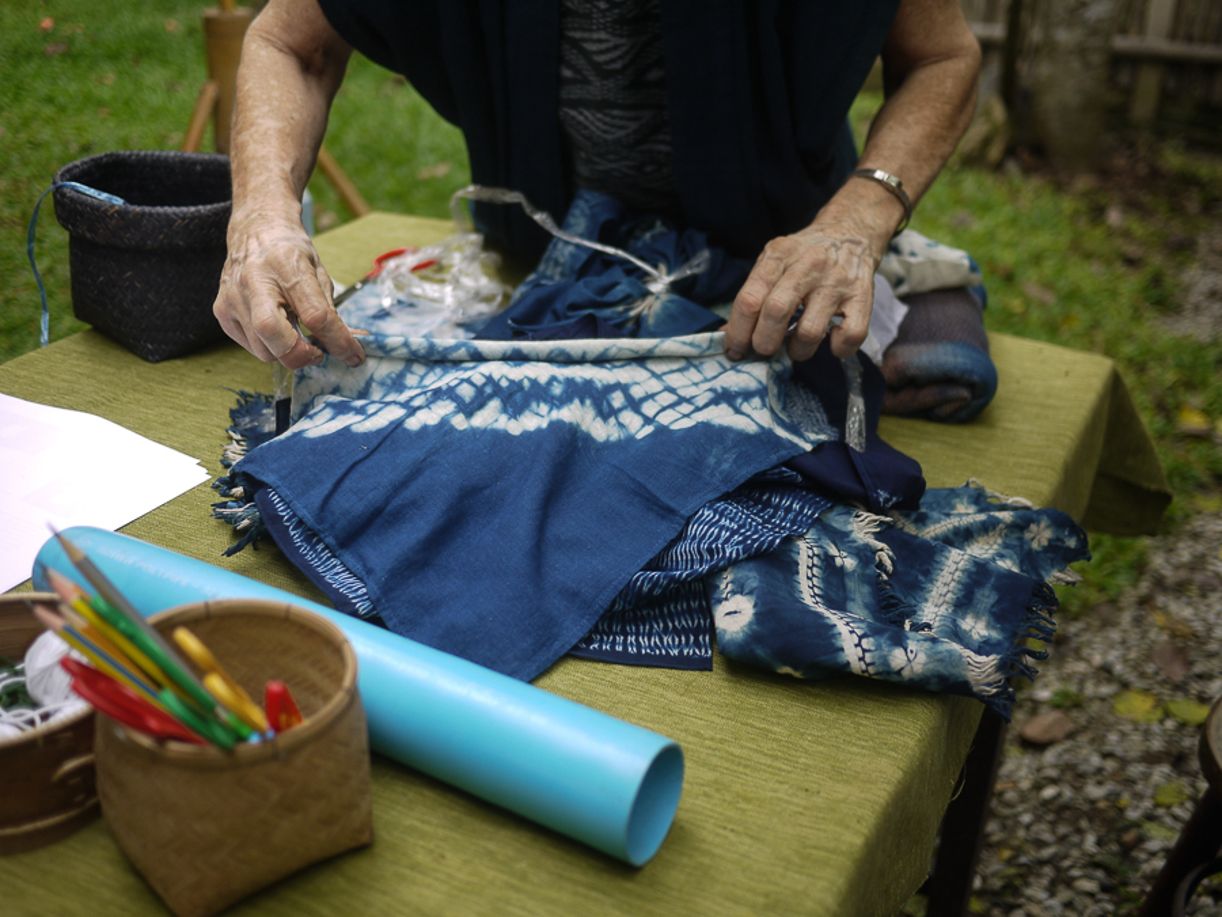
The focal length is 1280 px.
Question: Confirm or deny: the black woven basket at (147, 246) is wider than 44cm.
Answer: no

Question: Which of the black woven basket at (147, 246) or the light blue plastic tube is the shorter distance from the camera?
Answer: the light blue plastic tube

